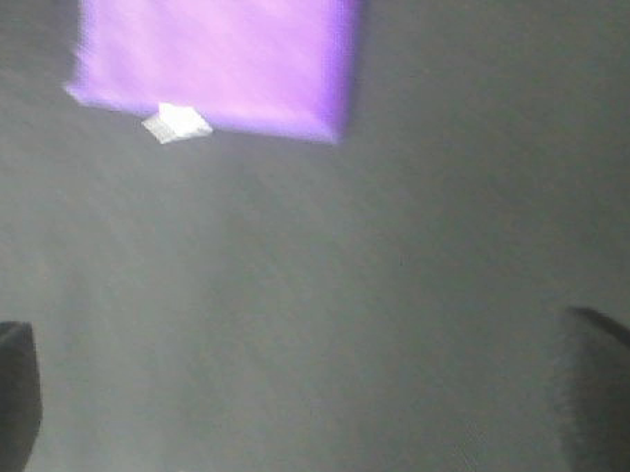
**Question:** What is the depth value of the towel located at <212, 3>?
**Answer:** ~38.1 cm

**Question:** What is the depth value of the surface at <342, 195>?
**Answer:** ~36.1 cm

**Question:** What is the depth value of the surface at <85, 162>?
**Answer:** ~43.8 cm

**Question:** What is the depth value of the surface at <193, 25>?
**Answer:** ~38.8 cm

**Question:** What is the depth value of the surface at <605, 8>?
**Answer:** ~29.9 cm

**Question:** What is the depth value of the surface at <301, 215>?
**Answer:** ~37.3 cm

